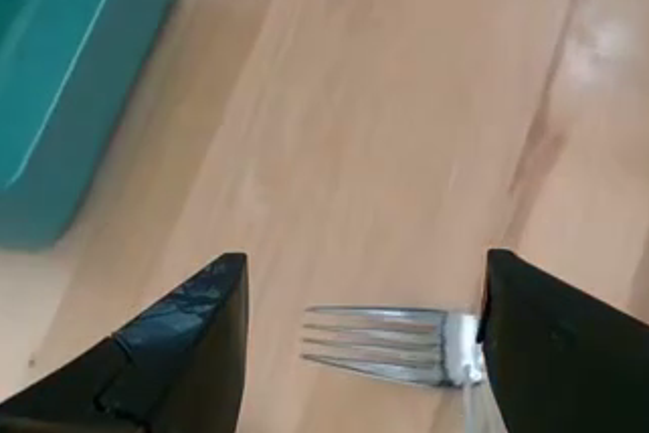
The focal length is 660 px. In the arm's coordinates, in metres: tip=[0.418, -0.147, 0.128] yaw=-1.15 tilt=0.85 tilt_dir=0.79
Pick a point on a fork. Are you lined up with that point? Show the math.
Fork: at (397, 344)
Where the gripper would land if it went straight down: (471, 380)
Gap right in the image ≈ -0.025 m
Gap up in the image ≈ 0.013 m
Image right, in the arm's axes = (cos(yaw), sin(yaw)) = (cos(-1.15), sin(-1.15)) = (0.408, -0.913)
Image up, in the arm's axes = (-sin(yaw), cos(yaw)) = (0.913, 0.408)
Move = gap right × image right + gap up × image up = -0.025 × (0.408, -0.913) + 0.013 × (0.913, 0.408) = (0.002, 0.028) m
Goal = tip + move = (0.418, -0.147) + (0.002, 0.028) = (0.420, -0.119) m
Length of the move = √(0.002² + 0.028²) = 0.028 m
Lined up (within 0.02 m)? 0.028 ≥ 0.02, so no
